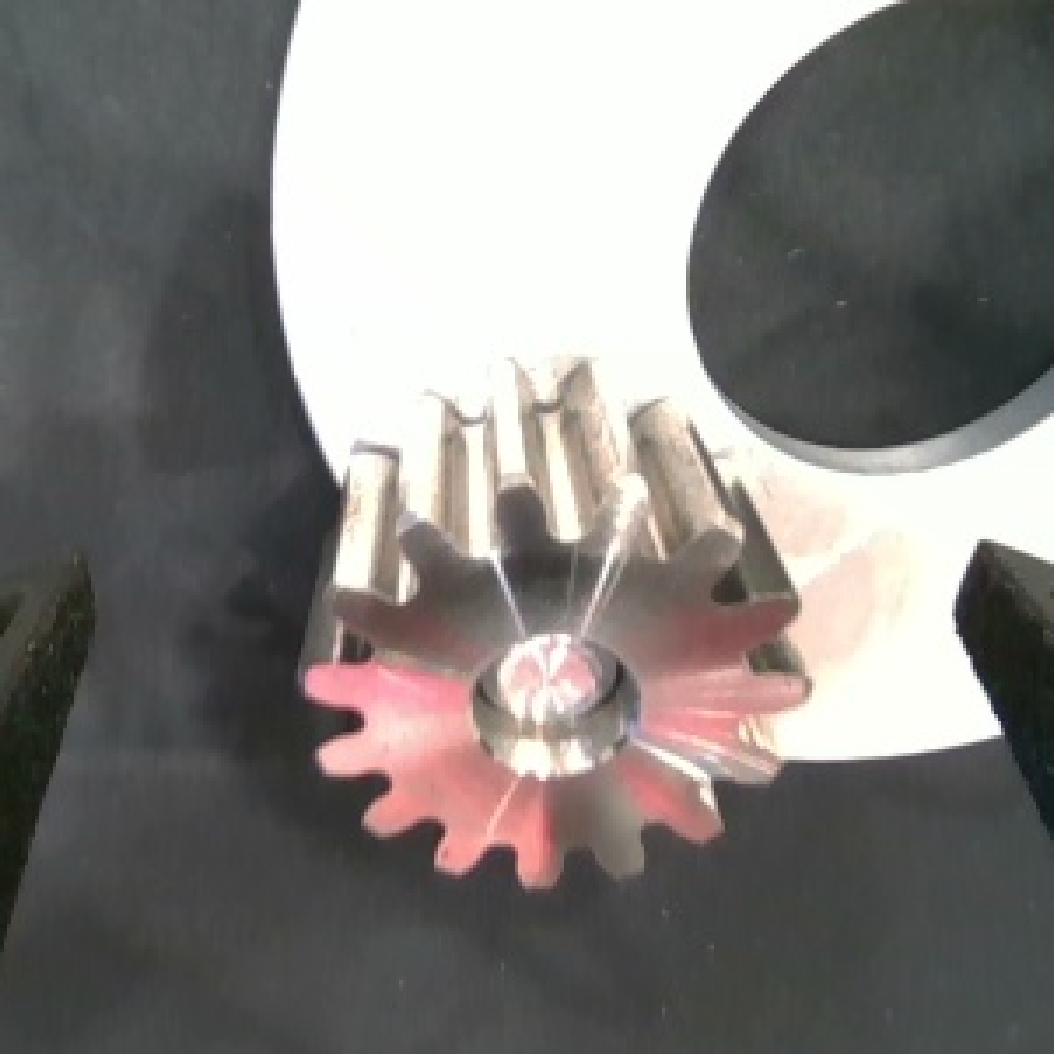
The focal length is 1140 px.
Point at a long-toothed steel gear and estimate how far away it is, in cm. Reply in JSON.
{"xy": [551, 649], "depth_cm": 11.5}
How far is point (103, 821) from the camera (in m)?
0.178
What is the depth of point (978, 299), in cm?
12.9
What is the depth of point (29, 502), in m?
0.148
